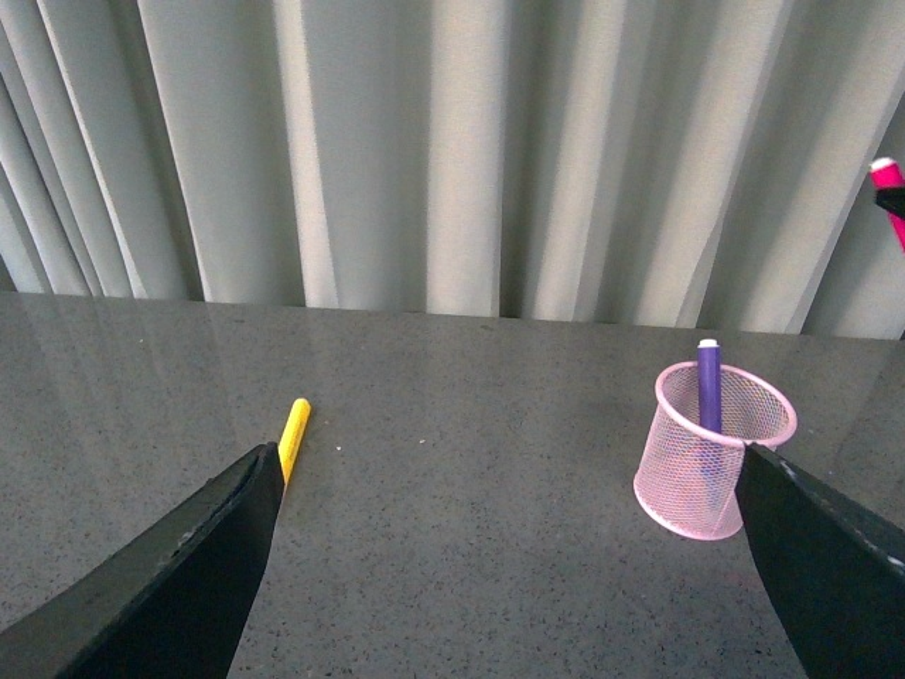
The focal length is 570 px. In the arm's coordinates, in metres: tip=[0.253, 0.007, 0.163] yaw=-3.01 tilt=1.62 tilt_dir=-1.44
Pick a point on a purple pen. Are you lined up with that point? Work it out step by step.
Purple pen: at (709, 350)
Going straight down, the gripper lands: below the image
Error right in the image ≈ 0.177 m
Error up in the image ≈ 0.271 m
Image right, in the arm's axes = (cos(yaw), sin(yaw)) = (cos(-3.01), sin(-3.01)) = (-0.991, -0.131)
Image up, in the arm's axes = (-sin(yaw), cos(yaw)) = (0.131, -0.991)
Move = error right * image right + error up * image up = 0.177 * (-0.991, -0.131) + 0.271 * (0.131, -0.991) = (-0.140, -0.292) m
Target = tip + move = (0.253, 0.007) + (-0.140, -0.292) = (0.113, -0.285) m
Length of the move = sqrt((-0.140)^2 + (-0.292)^2) = 0.324 m
Lined up (within 0.02 m)? 0.324 >= 0.02, so no
